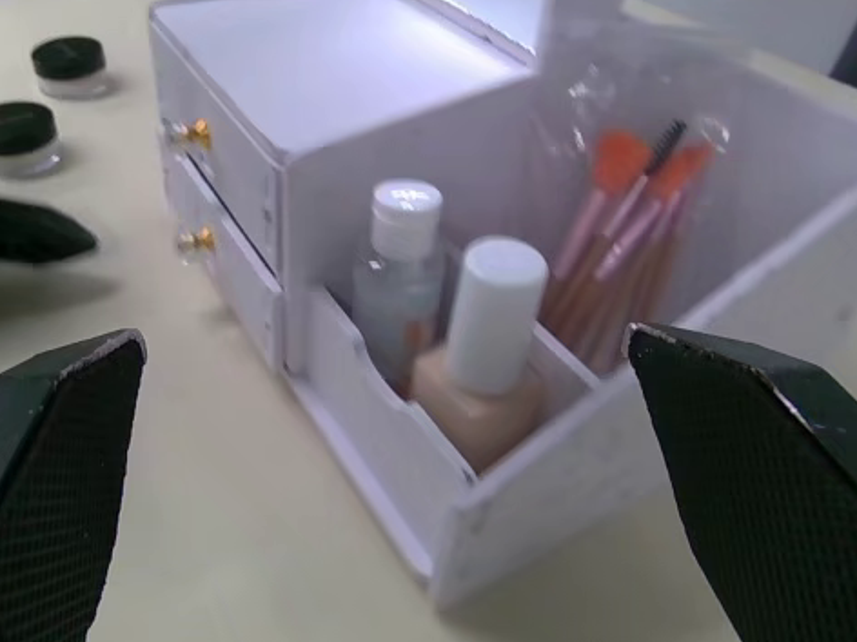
<question>Pretend the robot grabs the cap at (502, 272) and brings it to the organizer at (316, 82). Does the gripper carry it left or right in the frame?</question>
<answer>Left.</answer>
<question>Would the cap at (502, 272) be narrow enough for fingers opened to 10 millimeters?</question>
<answer>No.</answer>
<question>Measured from the organizer at (316, 82), is the cap at (502, 272) up or down in the camera frame?</question>
<answer>Down.</answer>
